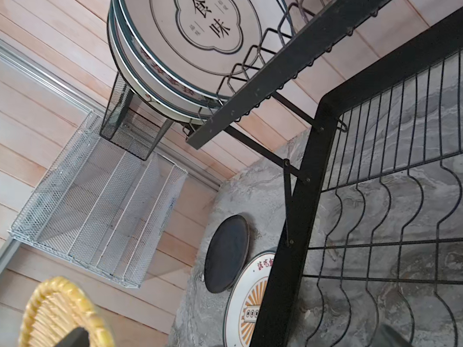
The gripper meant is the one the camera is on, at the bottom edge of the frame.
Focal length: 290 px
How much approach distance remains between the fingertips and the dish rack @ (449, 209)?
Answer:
0.189 metres.
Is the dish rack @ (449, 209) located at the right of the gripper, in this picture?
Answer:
Yes.
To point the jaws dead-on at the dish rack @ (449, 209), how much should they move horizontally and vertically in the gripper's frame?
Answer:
Right 0.232 metres / down 0.075 metres.
